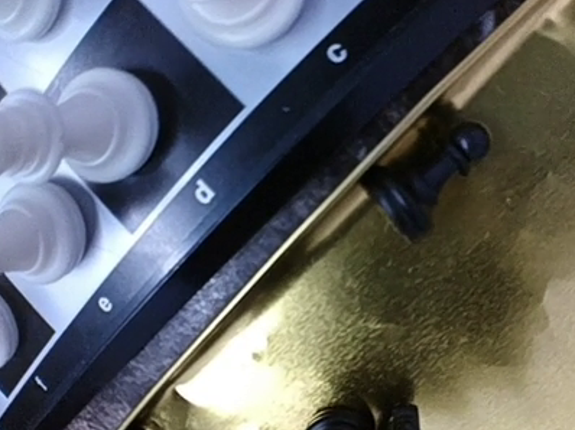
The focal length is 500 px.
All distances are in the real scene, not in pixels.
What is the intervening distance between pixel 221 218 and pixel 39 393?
6.7 centimetres

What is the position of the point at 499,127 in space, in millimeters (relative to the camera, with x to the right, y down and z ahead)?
(39, -16, 84)

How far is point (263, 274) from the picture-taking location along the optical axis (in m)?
0.09

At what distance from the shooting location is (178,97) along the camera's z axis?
0.08 m

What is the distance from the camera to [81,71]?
81mm

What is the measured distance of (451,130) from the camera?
0.08 m

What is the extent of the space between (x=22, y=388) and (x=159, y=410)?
3.5 centimetres

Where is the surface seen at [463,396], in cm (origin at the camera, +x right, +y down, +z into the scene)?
(3.8, 4.0, 9.8)

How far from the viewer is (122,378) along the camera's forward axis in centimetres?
11.6

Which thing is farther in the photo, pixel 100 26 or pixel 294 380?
pixel 294 380

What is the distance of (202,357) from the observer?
0.11m

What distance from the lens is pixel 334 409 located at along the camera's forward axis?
10.4cm

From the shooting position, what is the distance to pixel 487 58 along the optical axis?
0.08m

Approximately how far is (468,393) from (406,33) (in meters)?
0.07

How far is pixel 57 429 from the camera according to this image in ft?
0.35

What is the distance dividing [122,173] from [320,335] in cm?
5.2

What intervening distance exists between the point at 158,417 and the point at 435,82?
0.10 meters

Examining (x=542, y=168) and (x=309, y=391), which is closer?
(x=542, y=168)

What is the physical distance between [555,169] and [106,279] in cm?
8.8

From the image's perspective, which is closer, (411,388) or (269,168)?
(269,168)

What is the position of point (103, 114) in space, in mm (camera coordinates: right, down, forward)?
(-28, -15, 71)
